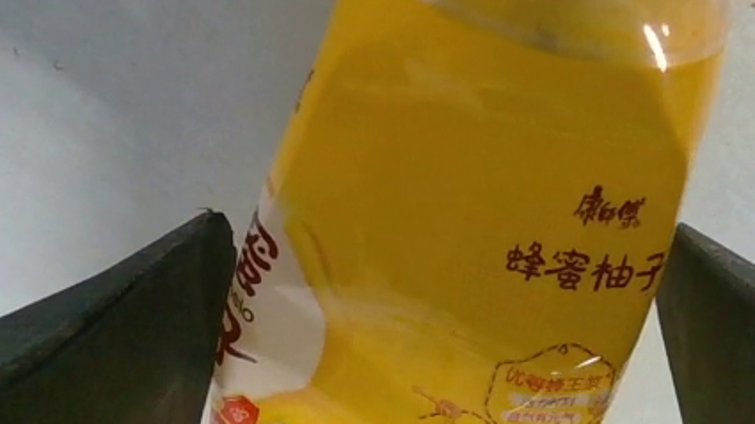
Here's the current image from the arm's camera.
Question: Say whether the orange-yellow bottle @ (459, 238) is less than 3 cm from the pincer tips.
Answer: No.

